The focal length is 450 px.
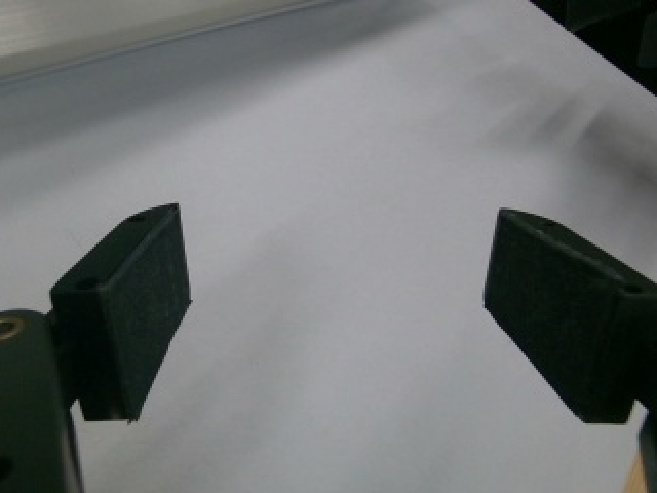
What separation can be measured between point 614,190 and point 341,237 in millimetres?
222

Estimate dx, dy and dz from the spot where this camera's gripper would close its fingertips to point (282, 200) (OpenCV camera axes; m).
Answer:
(-0.021, -0.017, 0.099)

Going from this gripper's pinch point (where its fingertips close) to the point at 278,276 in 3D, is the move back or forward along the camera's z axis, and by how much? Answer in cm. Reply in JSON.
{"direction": "forward", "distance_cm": 7.6}

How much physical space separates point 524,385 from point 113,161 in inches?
7.98

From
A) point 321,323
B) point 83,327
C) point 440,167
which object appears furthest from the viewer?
point 440,167

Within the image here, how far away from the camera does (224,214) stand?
191mm

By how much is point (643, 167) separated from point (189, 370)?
364mm

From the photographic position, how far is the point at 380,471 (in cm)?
15.6

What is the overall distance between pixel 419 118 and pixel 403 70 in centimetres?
4.5

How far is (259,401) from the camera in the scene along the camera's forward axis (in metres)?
0.15

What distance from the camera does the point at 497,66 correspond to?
0.35 metres

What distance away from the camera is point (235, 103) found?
0.23 meters

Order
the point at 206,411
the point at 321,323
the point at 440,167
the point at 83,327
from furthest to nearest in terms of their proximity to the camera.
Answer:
the point at 440,167 > the point at 321,323 > the point at 206,411 > the point at 83,327

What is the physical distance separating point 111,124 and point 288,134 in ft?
0.28

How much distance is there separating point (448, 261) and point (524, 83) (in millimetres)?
211

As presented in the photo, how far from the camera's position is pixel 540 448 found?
0.601 ft

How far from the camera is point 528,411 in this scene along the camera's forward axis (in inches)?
7.50

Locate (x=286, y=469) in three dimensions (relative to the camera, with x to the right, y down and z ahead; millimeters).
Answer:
(-14, 74, 146)

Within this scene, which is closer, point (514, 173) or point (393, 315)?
point (393, 315)

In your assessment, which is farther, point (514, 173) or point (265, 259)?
point (514, 173)

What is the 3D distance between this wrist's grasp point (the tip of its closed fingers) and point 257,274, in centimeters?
8.1

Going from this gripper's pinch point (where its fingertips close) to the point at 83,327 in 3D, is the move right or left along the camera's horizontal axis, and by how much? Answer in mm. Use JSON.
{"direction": "left", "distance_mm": 40}

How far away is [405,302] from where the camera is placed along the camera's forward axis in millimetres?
200

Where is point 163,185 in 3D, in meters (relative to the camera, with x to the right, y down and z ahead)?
(-0.071, -0.026, 0.189)

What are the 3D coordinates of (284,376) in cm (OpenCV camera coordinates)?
(-1.6, 4.8, 16.2)

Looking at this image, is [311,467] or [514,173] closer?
[311,467]

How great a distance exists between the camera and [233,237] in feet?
0.61
